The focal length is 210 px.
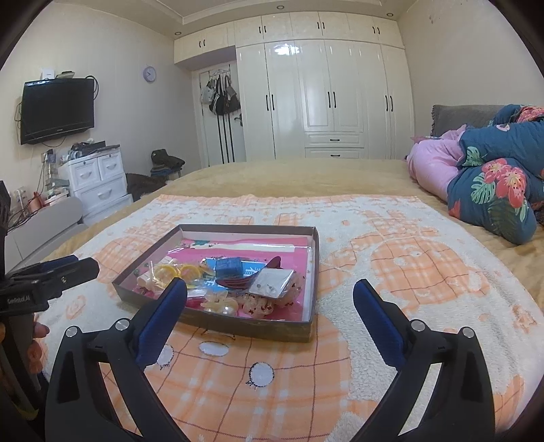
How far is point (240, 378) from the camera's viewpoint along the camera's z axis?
0.164 m

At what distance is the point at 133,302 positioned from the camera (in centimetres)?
25.1

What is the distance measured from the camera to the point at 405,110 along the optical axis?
6.744 ft

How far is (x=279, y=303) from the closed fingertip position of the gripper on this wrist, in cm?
11.3

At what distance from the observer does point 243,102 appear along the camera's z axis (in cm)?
244.3

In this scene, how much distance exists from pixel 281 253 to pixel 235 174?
36.37 inches

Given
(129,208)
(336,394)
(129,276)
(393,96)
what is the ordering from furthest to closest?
(393,96), (129,208), (129,276), (336,394)

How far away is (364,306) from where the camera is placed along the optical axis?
91 mm

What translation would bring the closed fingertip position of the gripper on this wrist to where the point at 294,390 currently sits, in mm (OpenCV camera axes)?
(22, 117, 17)

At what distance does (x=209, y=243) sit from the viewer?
1.404ft

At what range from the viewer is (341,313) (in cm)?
23.2

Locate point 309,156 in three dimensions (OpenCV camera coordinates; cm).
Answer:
(51.1, -87.6, 259.9)

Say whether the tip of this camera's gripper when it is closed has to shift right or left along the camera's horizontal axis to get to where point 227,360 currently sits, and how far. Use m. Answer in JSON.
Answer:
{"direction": "left", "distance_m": 0.046}

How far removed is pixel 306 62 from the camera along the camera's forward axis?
2.075 meters

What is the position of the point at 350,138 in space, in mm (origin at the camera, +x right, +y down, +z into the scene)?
(1041, -1103, 2396)

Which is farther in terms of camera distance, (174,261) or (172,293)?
(174,261)

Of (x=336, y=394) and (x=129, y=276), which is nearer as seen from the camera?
(x=336, y=394)

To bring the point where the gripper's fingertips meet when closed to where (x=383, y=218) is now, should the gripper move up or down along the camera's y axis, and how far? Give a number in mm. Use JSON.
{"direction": "up", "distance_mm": 51}

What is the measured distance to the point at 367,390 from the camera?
12.9cm

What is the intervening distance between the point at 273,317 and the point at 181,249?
27.4cm

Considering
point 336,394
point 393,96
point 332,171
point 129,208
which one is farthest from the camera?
point 393,96

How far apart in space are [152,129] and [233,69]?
1.604 metres

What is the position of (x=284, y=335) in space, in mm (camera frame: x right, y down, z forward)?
(15, 120, 202)

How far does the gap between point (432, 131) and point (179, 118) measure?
3298mm

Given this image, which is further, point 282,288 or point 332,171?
point 332,171

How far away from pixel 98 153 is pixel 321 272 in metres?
1.723

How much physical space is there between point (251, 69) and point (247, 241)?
2770 mm
